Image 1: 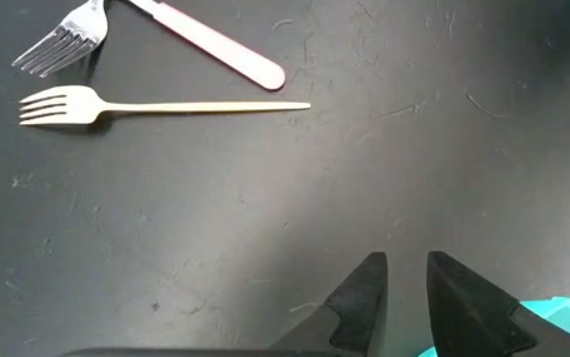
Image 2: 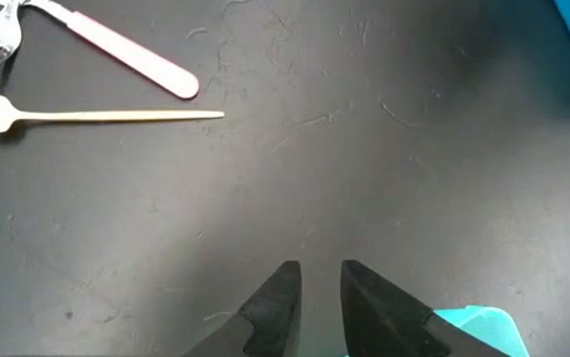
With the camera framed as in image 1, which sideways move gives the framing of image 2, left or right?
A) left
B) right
B) right
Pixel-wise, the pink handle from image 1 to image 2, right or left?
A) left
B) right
A) left
